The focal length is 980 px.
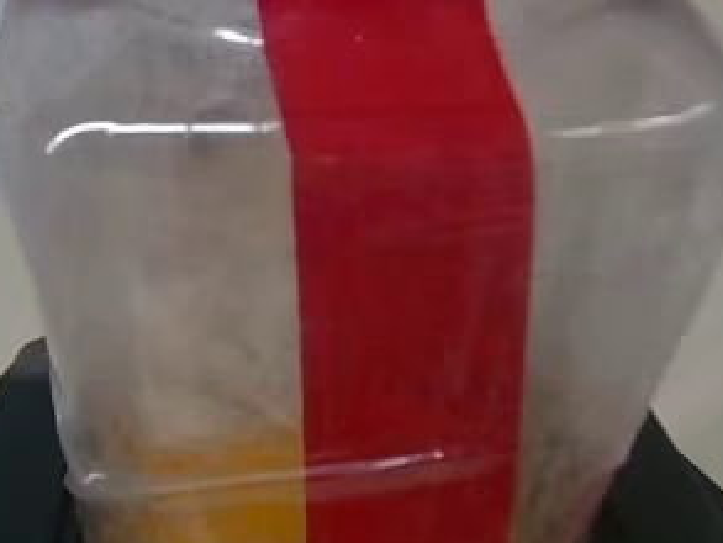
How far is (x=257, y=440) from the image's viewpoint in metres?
0.059

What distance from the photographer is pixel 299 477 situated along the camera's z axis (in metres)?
0.060

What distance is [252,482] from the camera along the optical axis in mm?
60

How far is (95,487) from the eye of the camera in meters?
0.063

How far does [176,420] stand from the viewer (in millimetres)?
59

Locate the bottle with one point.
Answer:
(378, 282)

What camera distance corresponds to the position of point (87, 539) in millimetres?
64

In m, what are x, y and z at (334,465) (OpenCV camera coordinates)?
(-0.002, 0.012, 0.060)

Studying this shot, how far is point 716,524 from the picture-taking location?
0.069 metres

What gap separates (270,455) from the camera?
2.35 inches

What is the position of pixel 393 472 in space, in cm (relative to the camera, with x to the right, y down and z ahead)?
(0.2, 1.2, 6.1)
